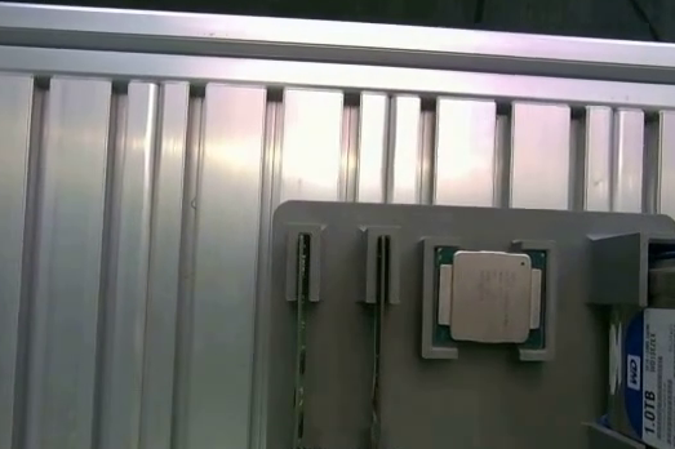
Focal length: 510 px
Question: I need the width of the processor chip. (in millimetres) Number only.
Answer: 39

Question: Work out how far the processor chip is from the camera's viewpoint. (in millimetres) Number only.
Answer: 240

